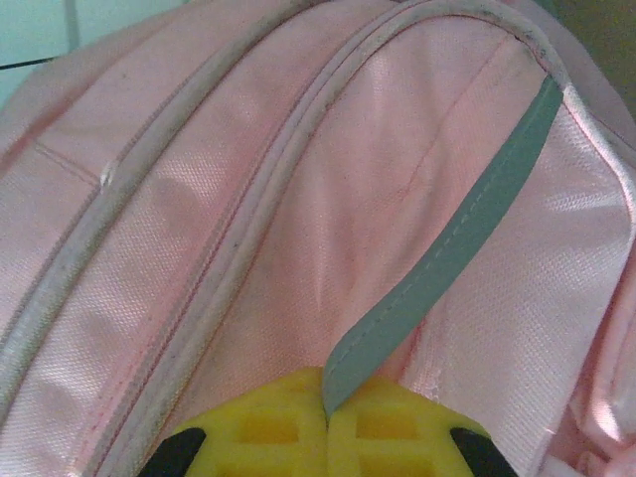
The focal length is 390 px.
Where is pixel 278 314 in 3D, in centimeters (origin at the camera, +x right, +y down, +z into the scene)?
(-1.1, 2.0, 11.0)

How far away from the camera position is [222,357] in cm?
10.9

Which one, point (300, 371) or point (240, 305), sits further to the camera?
point (240, 305)

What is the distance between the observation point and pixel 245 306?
0.366 feet

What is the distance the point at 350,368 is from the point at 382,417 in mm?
10

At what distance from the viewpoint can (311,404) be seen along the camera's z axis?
0.234 ft

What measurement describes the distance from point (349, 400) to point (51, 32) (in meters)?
0.409

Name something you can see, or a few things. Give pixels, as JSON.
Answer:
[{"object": "grey-green strap", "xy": [452, 263]}]

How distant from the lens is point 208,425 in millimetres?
65

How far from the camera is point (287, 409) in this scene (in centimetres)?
7.0

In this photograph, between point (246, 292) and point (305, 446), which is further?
point (246, 292)

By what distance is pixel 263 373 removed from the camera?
10.7cm

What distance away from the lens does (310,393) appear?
0.076m

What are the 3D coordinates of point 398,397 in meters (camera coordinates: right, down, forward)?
(0.015, 0.029, 0.073)

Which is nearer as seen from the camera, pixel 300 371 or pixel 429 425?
pixel 429 425

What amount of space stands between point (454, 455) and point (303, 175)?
0.273 feet

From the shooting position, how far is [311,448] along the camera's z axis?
2.31 inches
